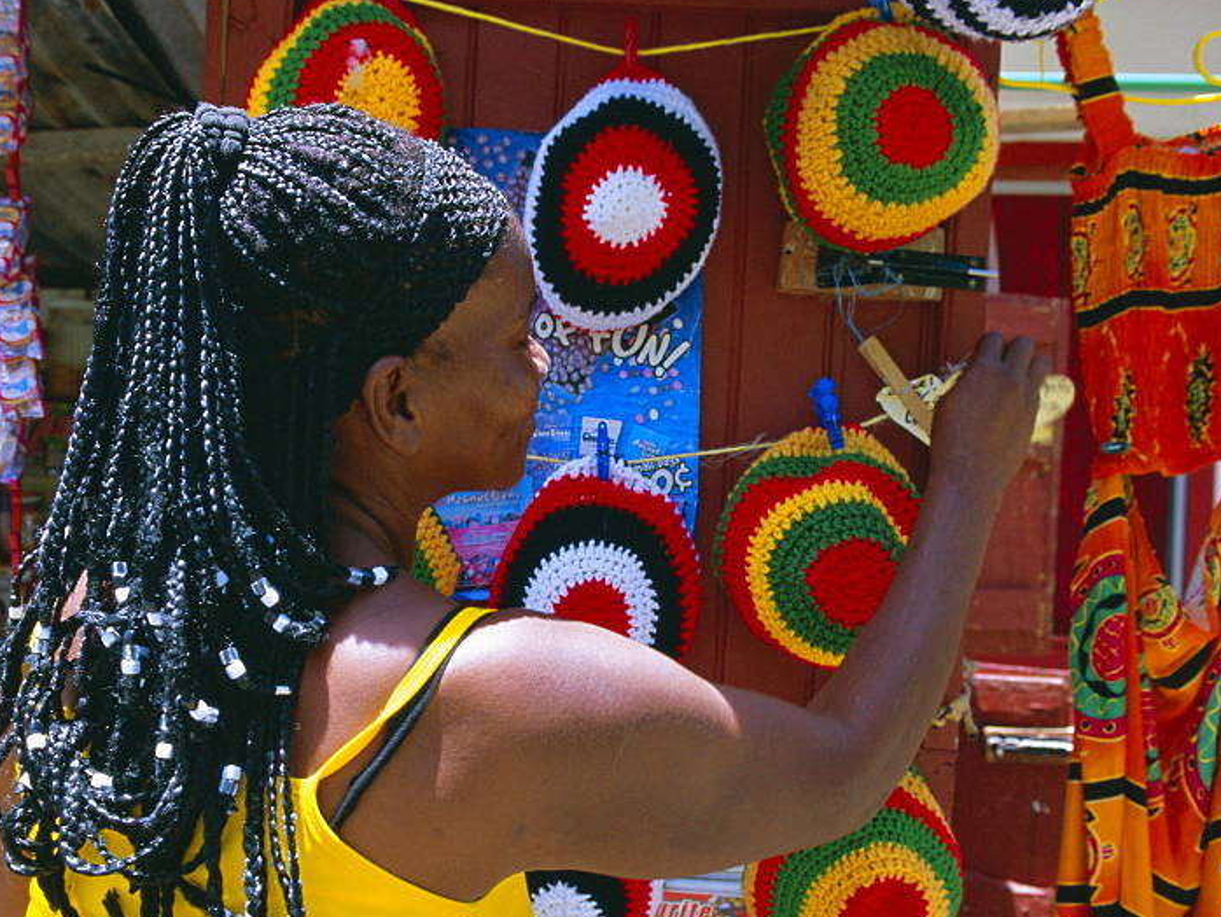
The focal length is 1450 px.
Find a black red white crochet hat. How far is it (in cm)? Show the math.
Position in the image: (621, 202)
Opposite edges: (593, 328), (628, 30)
Size in pixels = sqrt((628 - 593)^2 + (328 - 30)^2) = 300 px
True size ≈ 25.0 cm
Depth = focal length * true size / size in pixels = 1450 * 25.0 / 300 = 120.8 cm
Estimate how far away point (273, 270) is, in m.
0.817
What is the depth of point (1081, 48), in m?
1.263
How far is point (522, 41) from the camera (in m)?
1.322
